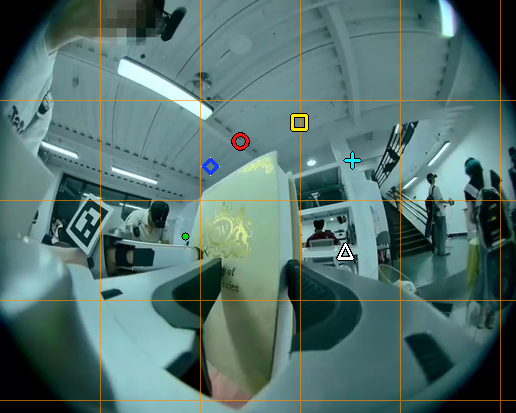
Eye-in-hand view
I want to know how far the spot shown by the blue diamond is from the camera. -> 2.76m
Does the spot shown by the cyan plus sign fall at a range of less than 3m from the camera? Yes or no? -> yes
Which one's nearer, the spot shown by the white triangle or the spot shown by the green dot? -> the spot shown by the white triangle
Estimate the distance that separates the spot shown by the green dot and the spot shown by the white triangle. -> 4.83m
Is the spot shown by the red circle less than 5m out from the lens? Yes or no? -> yes
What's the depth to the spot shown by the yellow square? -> 1.69m
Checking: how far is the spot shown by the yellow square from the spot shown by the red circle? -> 1.05m
